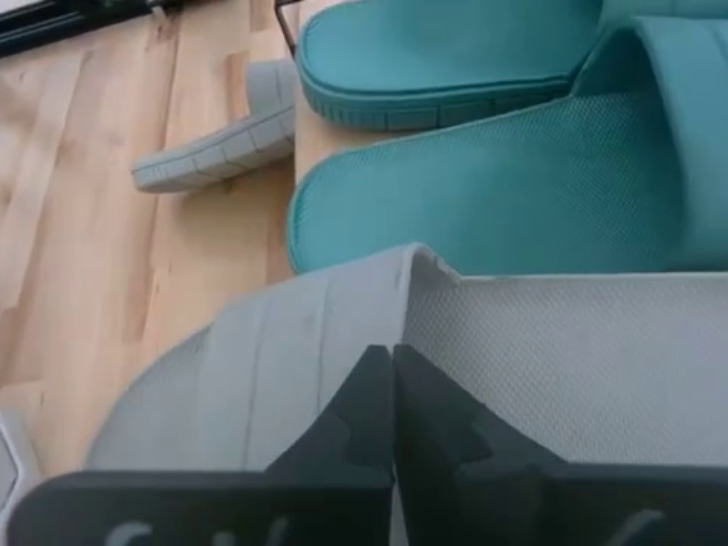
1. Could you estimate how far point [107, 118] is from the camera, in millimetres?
Estimated at 562 mm.
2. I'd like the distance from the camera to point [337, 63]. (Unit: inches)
Looks like 9.8 in.
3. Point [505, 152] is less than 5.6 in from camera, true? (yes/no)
No
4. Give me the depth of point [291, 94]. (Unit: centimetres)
It's 38.1 cm away.
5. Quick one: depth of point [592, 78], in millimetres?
210 mm, roughly.
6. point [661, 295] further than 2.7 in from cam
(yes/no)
Yes
